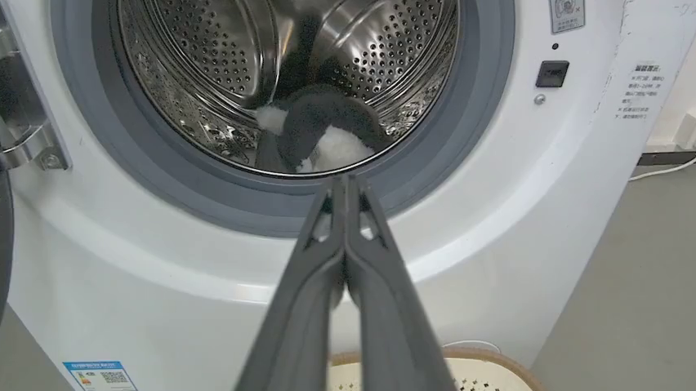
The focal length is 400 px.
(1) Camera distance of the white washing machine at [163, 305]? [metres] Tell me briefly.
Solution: 0.419 meters from the camera.
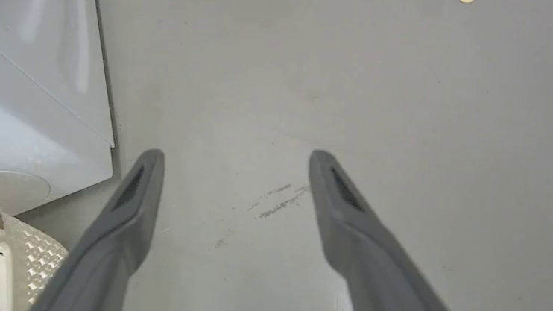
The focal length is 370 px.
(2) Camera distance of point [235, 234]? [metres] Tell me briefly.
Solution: 0.400 meters from the camera.
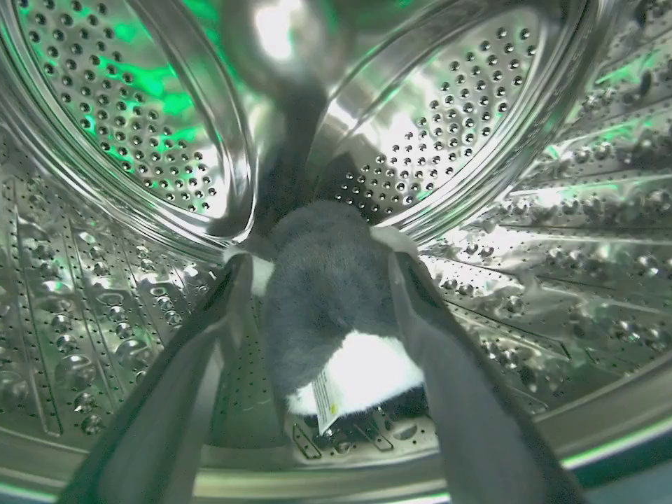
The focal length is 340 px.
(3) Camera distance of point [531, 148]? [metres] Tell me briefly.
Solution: 0.328 meters from the camera.
